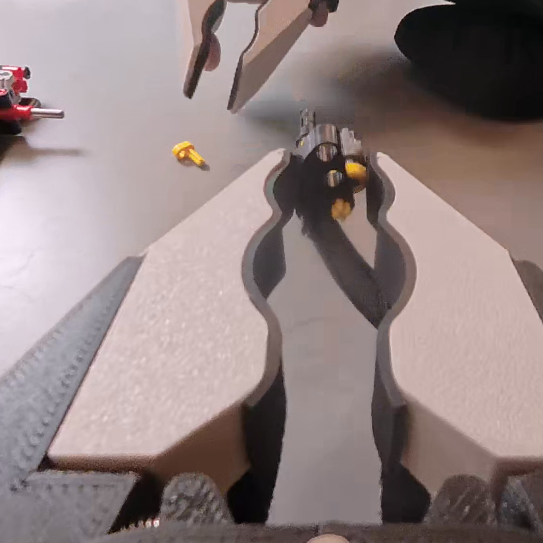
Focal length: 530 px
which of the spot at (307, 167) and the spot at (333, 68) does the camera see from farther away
The spot at (333, 68) is further away.
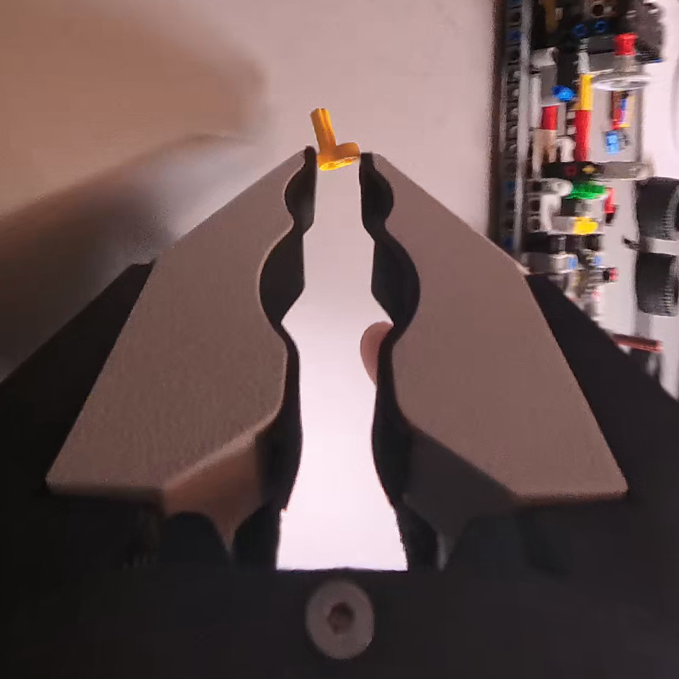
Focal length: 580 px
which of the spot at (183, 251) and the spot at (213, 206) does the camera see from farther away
The spot at (213, 206) is further away.
